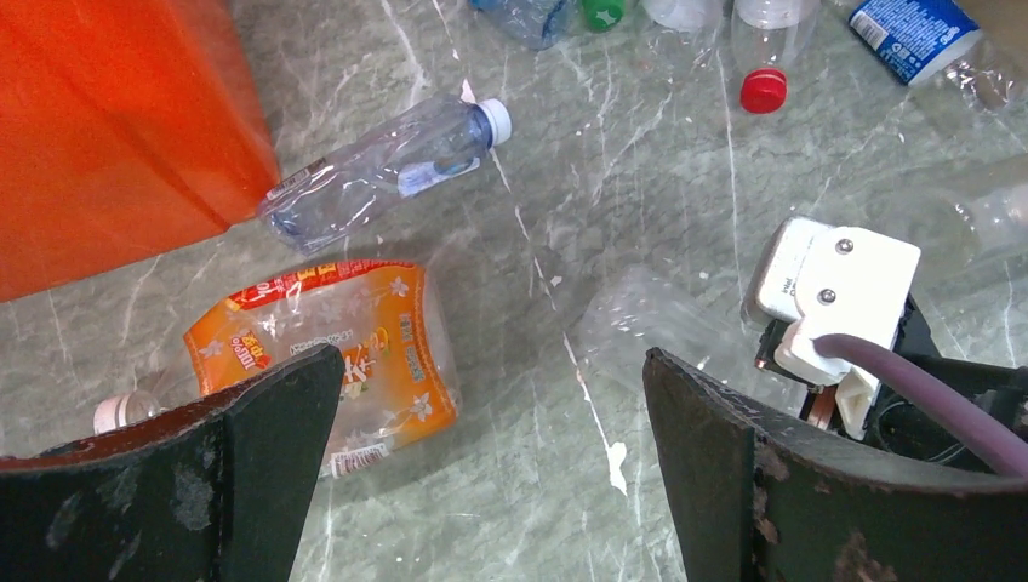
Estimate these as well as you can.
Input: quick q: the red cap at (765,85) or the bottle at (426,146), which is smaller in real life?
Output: The red cap.
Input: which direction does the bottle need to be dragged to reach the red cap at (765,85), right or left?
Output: Right.
